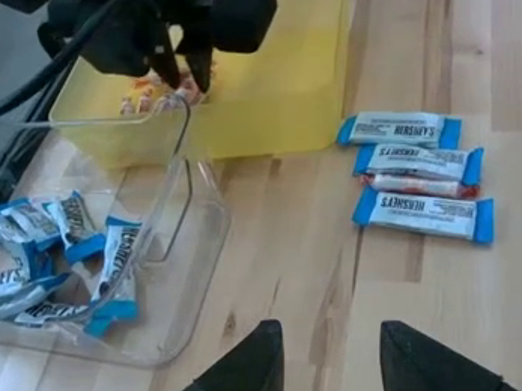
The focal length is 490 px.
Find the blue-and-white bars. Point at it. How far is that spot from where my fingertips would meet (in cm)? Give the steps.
Where the fingertips would meet: pixel (333, 340), depth ≈ 11.0 cm
Blue-and-white bars: pixel (421, 209), depth ≈ 34.2 cm
Ahead = object depth − fingertip depth = 34.2 − 11.0 = 23.2 cm
Right of the fingertips ≈ 8.4 cm
Down from the fingertips ≈ -5.1 cm
Straight-line distance = √(ahead² + right² + down²) = √(23.2² + 8.4² + (-5.1)²) = 25.2 cm
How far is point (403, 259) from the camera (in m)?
0.337
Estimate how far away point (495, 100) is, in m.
0.389
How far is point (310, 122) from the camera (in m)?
0.386
